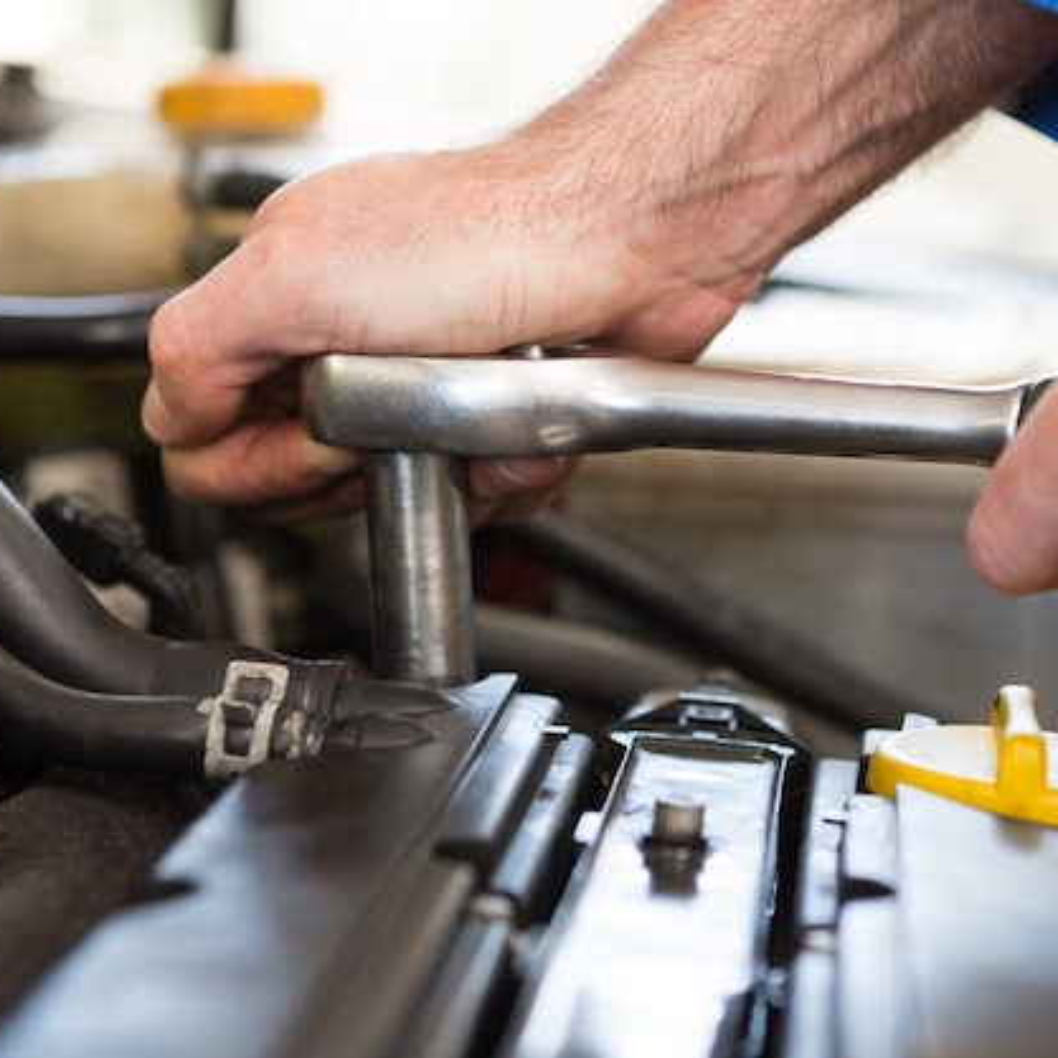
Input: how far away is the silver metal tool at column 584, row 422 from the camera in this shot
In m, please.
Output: Looks like 0.526 meters.
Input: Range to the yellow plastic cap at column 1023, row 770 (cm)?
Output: Looks like 47.0 centimeters.
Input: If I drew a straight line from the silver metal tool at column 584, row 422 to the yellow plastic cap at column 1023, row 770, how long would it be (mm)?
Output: That's roughly 109 millimeters.
